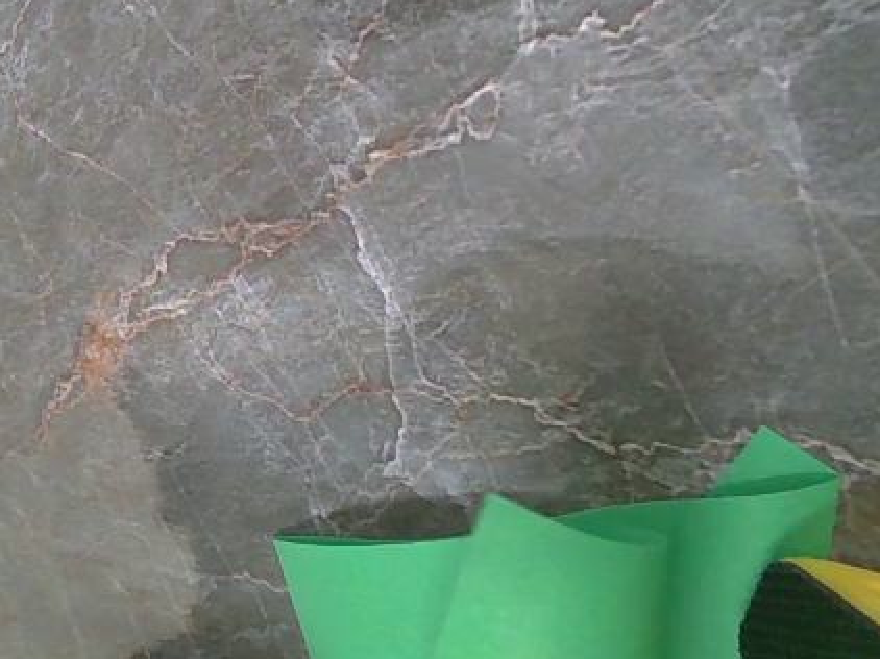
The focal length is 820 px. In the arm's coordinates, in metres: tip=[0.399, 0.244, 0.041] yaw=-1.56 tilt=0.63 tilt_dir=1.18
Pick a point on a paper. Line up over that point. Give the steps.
Paper: pixel (580, 647)
Spot straight below the gripper: (460, 506)
Error right in the picture ≈ 0.020 m
Error up in the picture ≈ -0.009 m
Picture right, in the arm's axes = (cos(yaw), sin(yaw)) = (cos(-1.56), sin(-1.56)) = (0.011, -1.000)
Picture up, in the arm's axes = (-sin(yaw), cos(yaw)) = (1.000, 0.011)
Move = error right · picture right + error up · picture up = 0.020 · (0.011, -1.000) + (-0.009) · (1.000, 0.011) = (-0.009, -0.020) m
Goal = tip + move = (0.399, 0.244) + (-0.009, -0.020) = (0.390, 0.224) m
Length of the move = √((-0.009)² + (-0.020)²) = 0.022 m
Lined up before moving (within 0.02 m)? 0.022 ≥ 0.02, so no
